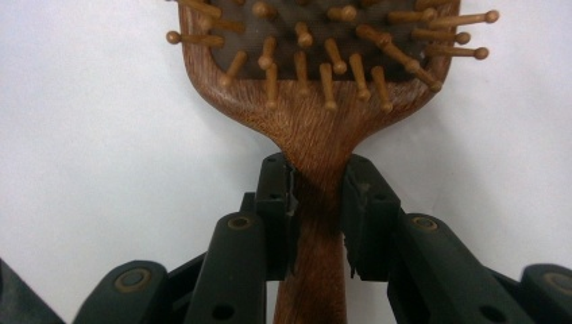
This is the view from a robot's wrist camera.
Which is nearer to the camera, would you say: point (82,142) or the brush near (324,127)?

The brush near (324,127).

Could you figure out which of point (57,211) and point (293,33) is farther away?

Point (57,211).

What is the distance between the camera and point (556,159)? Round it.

About 4 inches.

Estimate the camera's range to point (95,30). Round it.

About 4 inches.

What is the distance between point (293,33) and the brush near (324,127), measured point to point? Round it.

About 1 inch.

